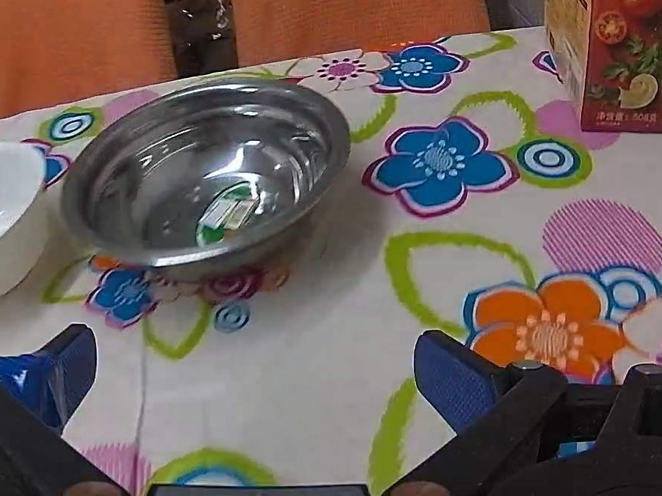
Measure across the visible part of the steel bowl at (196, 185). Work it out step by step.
Actual size ≈ 14.2 cm
Edge pixels: (71, 231), (347, 127)
Size in pixels = √((347 − 71)² + (231 − 127)²) = 295 px
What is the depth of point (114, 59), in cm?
82.4
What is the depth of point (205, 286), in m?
0.27
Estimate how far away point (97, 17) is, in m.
0.81
